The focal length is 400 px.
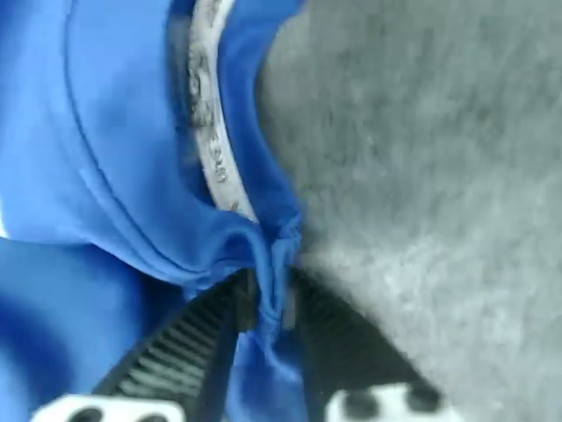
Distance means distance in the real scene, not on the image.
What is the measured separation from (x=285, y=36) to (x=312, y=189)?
4.7 centimetres

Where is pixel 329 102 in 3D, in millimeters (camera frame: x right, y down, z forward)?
(16, -34, 122)

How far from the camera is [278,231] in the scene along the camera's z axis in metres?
0.12

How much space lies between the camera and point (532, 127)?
0.12 m

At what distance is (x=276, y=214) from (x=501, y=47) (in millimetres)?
81

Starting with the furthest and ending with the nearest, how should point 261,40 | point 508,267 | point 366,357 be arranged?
point 508,267, point 261,40, point 366,357

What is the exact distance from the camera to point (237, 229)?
118mm

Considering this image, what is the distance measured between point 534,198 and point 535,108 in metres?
0.03

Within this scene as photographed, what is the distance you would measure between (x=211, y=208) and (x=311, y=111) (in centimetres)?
4.3

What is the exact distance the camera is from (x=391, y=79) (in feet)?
0.39

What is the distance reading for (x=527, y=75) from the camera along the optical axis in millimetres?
115

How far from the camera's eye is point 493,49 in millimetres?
114

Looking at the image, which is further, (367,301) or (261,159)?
(367,301)

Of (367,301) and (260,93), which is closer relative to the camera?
(260,93)

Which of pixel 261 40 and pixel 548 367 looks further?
pixel 548 367

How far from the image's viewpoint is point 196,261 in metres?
0.12

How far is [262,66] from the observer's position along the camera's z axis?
0.388ft

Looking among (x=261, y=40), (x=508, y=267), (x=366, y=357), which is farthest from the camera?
(x=508, y=267)

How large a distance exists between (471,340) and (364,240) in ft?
0.18

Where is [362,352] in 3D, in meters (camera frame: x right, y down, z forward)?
(0.019, 0.033, 0.093)

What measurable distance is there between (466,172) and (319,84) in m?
0.05

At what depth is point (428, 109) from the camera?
0.12 m

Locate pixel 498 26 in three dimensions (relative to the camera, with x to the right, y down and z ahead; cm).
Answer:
(6.2, -5.2, 11.2)
